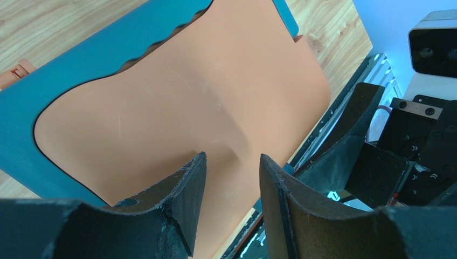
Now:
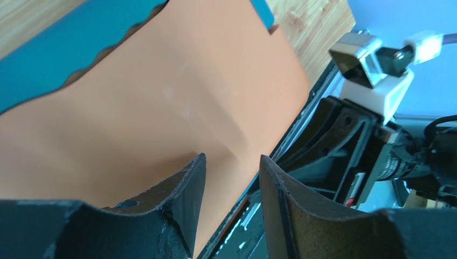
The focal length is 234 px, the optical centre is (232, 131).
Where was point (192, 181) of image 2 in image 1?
on the gripper
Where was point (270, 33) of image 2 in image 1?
[295, 41]
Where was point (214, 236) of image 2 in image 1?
[230, 249]
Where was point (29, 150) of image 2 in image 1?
[86, 123]
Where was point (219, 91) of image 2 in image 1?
[248, 89]
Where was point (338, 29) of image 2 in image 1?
[355, 52]
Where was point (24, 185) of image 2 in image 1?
[79, 154]
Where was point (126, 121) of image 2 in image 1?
[167, 107]
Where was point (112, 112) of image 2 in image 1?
[155, 98]
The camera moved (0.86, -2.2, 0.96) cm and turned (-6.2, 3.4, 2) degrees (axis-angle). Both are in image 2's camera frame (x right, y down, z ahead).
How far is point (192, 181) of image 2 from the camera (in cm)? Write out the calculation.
Match in image 1: it moves with the camera, so can't triangulate
Estimated depth ≈ 10.0 cm
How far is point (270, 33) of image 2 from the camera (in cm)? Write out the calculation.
Match in image 1: (295, 41)
Lens distortion: small
Corrected for the turn = (295, 41) rotated by (6.2, -3.4, -2) degrees = (279, 10)
Shift in y = 10 − 33 = -23 px
Pixels from centre = 10 − 131 = -121 px
Depth = (focal length × move down − pixels from centre × move ahead) / shift = (234 × (-2.2) − (-121) × 0.96) / (-23) = (-514.8 − (-116.16)) / (-23) = -398.64 / (-23) = 17.3 cm
